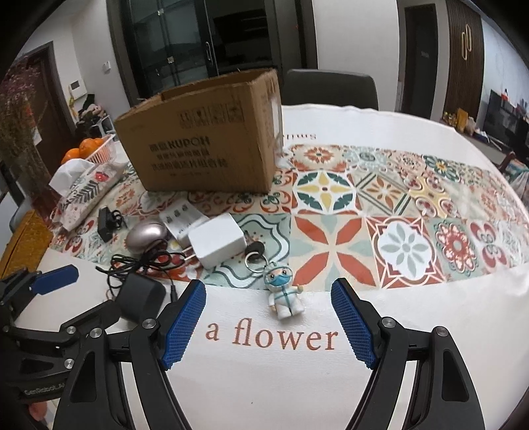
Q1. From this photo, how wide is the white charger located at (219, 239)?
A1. Roughly 2.1 in.

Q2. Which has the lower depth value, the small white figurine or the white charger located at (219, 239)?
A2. The small white figurine.

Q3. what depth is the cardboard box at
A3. Roughly 8.4 in.

